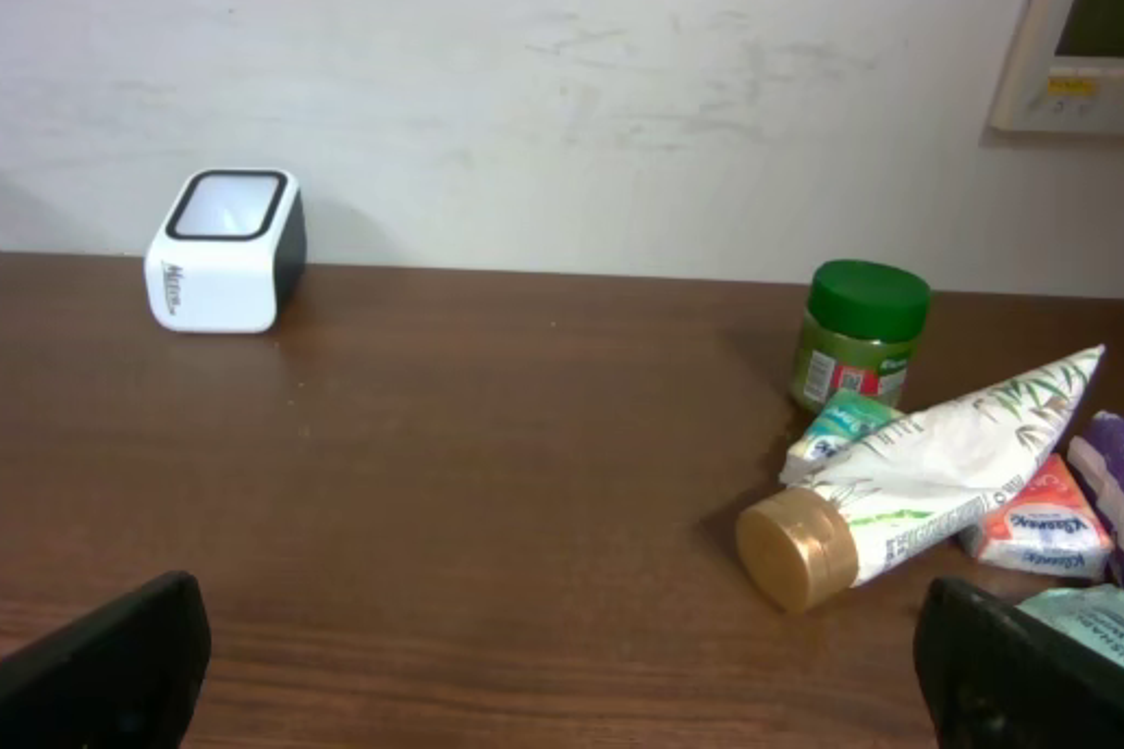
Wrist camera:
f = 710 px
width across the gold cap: 2 inches
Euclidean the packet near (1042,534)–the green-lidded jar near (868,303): 6 inches
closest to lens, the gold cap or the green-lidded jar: the gold cap
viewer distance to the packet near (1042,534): 13 inches
